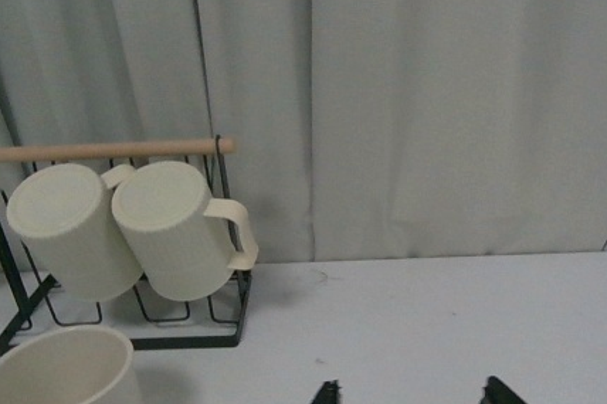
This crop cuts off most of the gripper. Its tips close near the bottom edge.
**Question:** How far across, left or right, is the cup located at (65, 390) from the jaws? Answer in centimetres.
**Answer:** 21.0 centimetres left

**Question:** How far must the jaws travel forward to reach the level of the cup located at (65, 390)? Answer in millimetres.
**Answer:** approximately 234 millimetres

